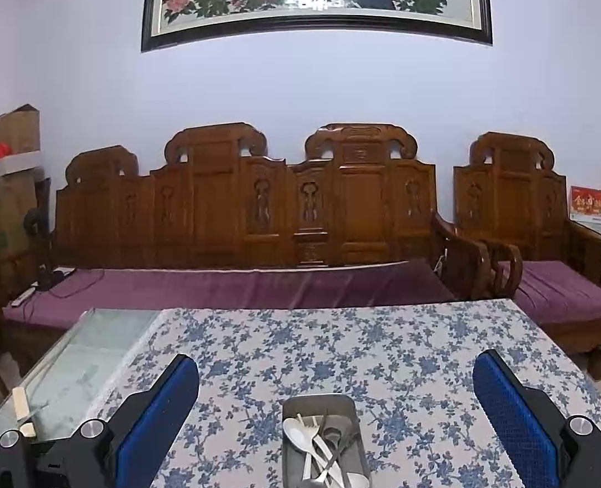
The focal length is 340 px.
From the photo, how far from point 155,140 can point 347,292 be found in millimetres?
1229

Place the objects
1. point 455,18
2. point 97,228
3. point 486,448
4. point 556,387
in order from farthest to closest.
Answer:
1. point 97,228
2. point 455,18
3. point 556,387
4. point 486,448

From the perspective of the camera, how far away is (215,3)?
4.533 ft

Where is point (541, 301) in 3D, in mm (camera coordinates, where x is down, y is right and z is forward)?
(207, 885, 1019)

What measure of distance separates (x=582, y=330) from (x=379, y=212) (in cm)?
104.7

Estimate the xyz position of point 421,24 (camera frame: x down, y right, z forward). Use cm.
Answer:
(-109.1, 55.6, 134.7)

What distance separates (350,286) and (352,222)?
0.356m

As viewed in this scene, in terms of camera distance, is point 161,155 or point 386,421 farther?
point 161,155

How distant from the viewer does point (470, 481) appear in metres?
0.377

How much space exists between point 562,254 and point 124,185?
2376 millimetres

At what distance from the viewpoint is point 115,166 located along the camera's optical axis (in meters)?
1.627

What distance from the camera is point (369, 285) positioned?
4.346ft

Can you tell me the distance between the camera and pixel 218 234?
1602 millimetres

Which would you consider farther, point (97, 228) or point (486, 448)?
point (97, 228)

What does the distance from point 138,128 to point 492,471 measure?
76.26 inches

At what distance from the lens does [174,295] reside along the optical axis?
52.28 inches

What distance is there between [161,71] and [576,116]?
89.43 inches

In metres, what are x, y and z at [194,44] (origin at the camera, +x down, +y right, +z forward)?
(-1.006, -0.561, 1.462)

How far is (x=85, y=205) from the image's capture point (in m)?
1.652

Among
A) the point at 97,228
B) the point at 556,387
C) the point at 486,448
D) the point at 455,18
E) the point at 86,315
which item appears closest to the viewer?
the point at 486,448

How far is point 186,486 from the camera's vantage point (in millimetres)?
411

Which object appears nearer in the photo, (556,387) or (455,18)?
(556,387)

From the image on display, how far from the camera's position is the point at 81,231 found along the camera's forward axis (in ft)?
5.453
